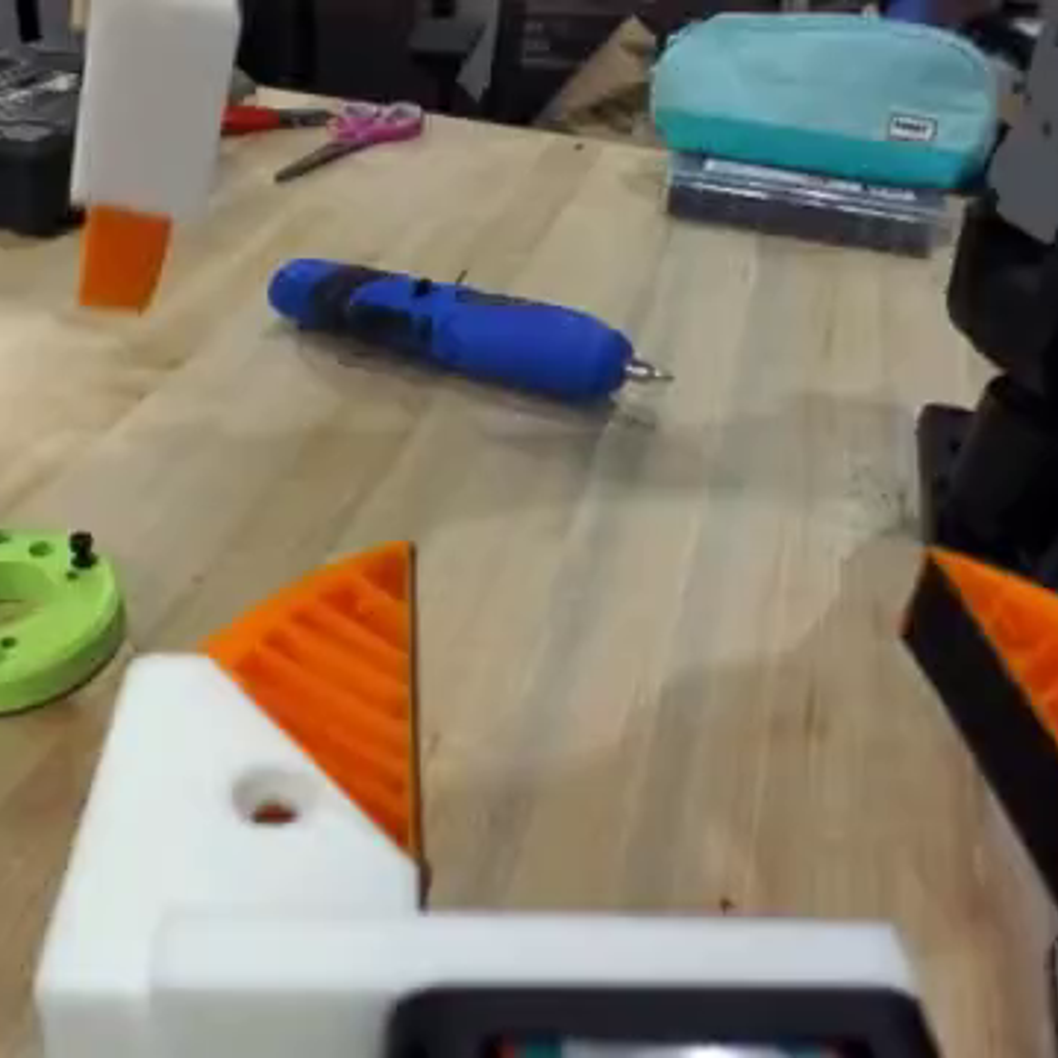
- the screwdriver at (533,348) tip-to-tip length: 22.7 centimetres
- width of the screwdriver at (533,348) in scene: 4.3 centimetres
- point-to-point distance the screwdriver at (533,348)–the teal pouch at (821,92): 36.1 centimetres
